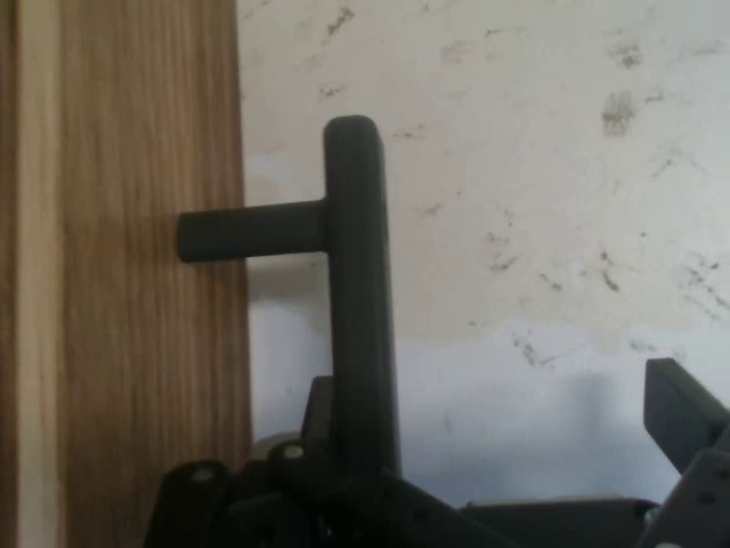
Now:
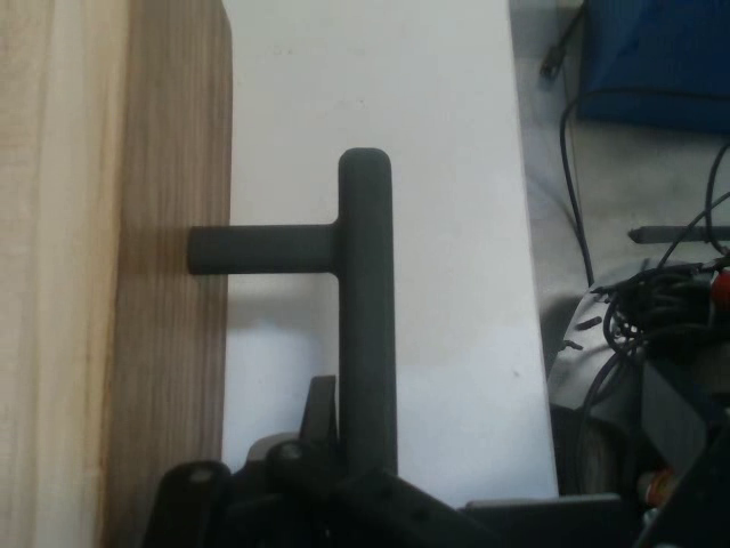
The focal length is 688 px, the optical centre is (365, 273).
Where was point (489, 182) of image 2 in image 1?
out of view
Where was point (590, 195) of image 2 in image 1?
out of view
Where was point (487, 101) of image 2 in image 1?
out of view
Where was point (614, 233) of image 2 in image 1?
out of view
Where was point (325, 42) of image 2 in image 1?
out of view
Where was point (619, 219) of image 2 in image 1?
out of view
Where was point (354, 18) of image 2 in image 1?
out of view
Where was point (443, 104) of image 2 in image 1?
out of view
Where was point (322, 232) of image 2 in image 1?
moved
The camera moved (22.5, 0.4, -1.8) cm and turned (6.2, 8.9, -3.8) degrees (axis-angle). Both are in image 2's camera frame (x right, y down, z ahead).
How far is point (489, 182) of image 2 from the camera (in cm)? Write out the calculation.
Match in image 1: out of view, so can't triangulate
Depth by eye ≈ 26.7 cm
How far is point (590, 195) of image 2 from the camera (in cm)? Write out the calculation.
Match in image 1: out of view, so can't triangulate
Depth by eye ≈ 106.5 cm
